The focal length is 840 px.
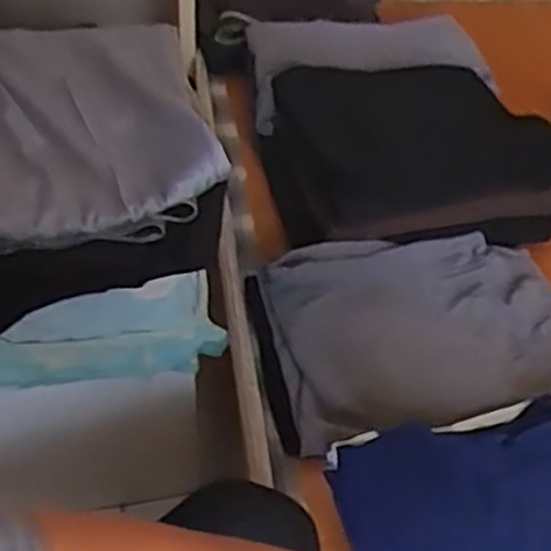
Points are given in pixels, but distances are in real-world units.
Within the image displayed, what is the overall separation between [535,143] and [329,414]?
54.9 centimetres

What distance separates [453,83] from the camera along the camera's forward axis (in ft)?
3.810

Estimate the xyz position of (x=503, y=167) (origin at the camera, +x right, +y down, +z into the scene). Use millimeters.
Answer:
(325, -154, 1209)

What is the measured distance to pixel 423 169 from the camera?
3.993ft

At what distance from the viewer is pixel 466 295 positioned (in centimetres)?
100.9

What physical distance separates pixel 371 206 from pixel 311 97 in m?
0.203

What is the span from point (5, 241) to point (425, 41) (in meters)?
0.888

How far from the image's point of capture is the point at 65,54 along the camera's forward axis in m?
0.933

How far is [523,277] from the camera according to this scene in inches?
39.69

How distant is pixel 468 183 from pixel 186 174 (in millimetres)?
590

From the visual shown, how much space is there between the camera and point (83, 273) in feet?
3.481

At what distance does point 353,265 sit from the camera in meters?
0.980

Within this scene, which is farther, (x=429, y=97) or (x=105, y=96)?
(x=429, y=97)

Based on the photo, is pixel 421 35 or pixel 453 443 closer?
pixel 453 443

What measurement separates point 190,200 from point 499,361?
1.256 ft

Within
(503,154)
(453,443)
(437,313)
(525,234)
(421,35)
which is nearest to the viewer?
(453,443)

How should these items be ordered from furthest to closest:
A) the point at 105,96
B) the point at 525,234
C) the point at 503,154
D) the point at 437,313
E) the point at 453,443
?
the point at 503,154
the point at 525,234
the point at 437,313
the point at 105,96
the point at 453,443

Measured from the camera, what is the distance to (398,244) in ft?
3.349

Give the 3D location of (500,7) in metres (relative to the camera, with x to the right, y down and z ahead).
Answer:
(0.436, -0.519, 1.664)

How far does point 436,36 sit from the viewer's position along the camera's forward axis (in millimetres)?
1422

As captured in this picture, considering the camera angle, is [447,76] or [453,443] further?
[447,76]

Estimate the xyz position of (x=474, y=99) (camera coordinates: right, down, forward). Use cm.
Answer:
(27.2, -24.0, 116.4)

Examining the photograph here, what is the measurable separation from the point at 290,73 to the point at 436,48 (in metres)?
0.424
